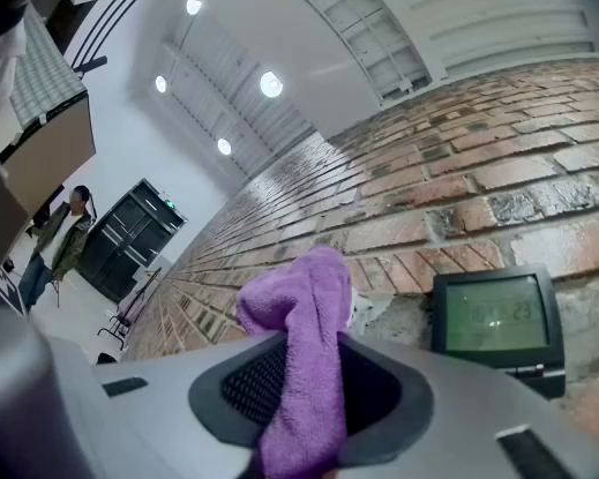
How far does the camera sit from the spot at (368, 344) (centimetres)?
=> 7.8 cm
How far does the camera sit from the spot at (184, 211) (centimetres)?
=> 381.5 cm
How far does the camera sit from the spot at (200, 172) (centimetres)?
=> 418.1 cm
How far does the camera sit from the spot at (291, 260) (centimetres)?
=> 30.5 cm
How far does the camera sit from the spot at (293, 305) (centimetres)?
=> 10.2 cm
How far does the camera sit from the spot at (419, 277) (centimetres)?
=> 13.4 cm
